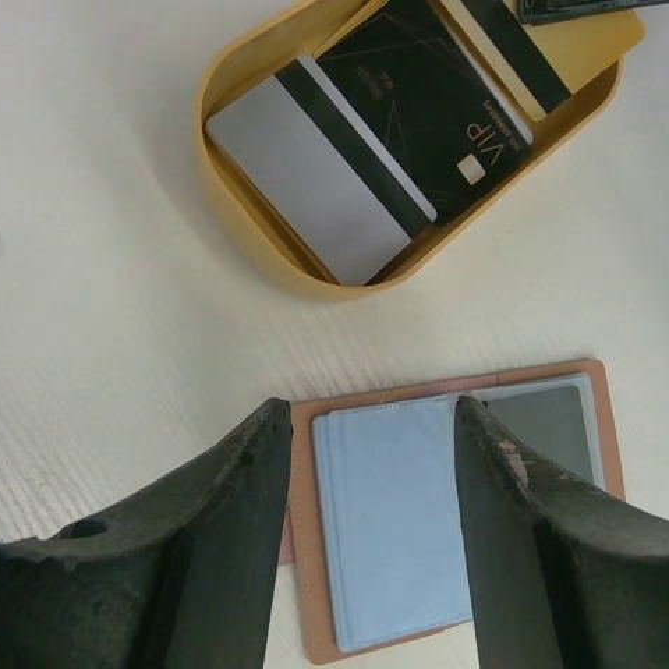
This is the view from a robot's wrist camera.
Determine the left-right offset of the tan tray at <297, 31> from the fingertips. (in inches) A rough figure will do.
1 inch left
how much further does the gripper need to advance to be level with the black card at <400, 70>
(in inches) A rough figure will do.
~7 inches
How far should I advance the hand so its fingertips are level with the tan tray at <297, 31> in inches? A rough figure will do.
~6 inches
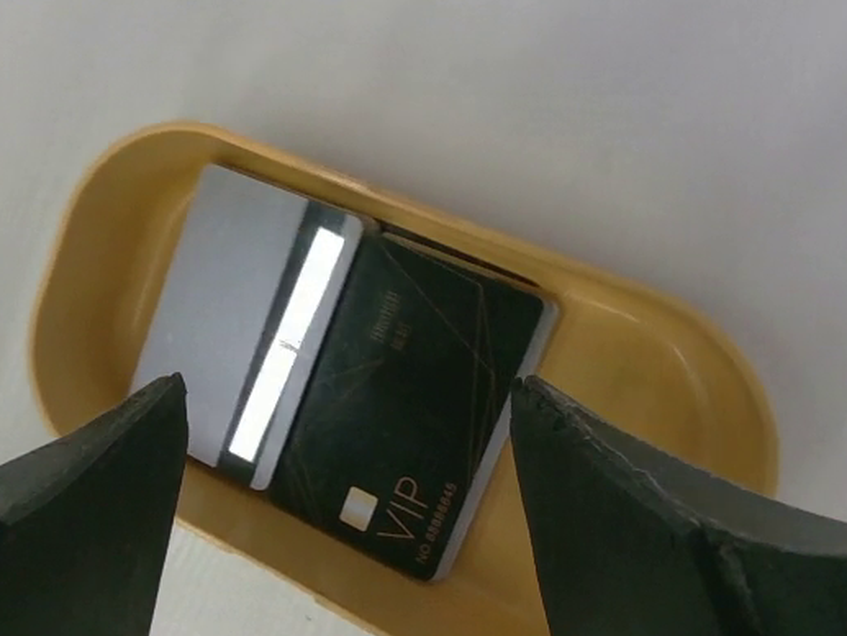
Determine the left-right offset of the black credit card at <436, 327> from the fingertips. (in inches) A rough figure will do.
1 inch right
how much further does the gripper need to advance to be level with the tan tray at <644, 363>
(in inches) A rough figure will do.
~1 inch
